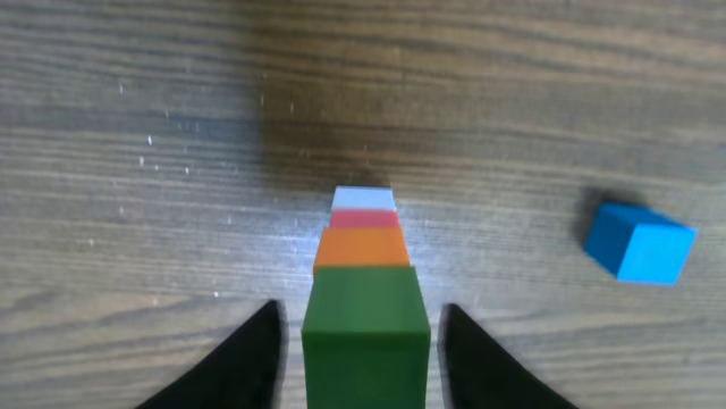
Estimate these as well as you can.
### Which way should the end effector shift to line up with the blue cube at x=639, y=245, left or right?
Right

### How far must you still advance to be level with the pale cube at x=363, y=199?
6.5 cm

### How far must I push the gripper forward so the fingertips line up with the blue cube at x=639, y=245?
6.0 cm

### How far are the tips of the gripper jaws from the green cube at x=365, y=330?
2.2 cm

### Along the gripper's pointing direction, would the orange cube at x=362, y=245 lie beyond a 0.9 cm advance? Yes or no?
Yes

